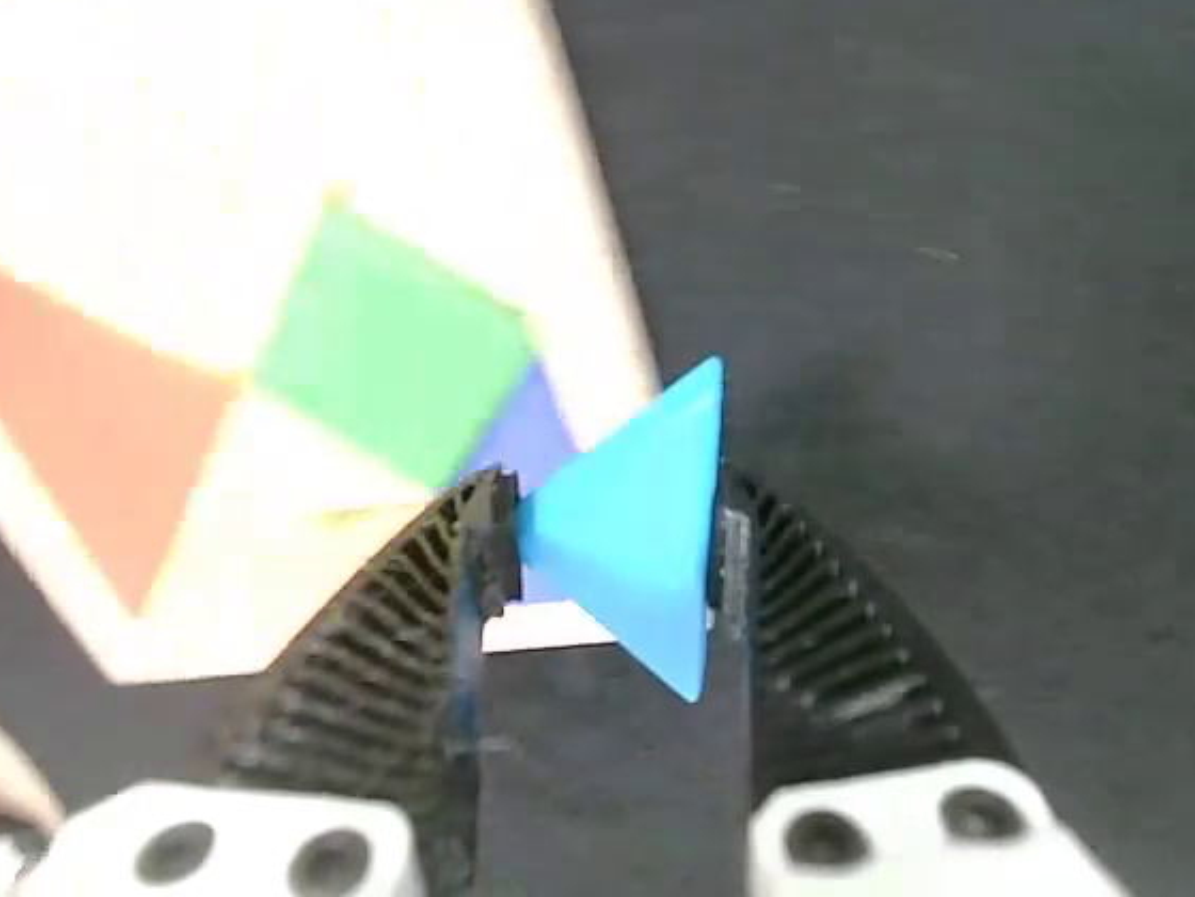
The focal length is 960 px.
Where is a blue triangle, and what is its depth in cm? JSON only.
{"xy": [632, 537], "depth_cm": 12.1}
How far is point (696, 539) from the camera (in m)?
0.119
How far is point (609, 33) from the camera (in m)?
0.130
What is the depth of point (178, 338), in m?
0.155
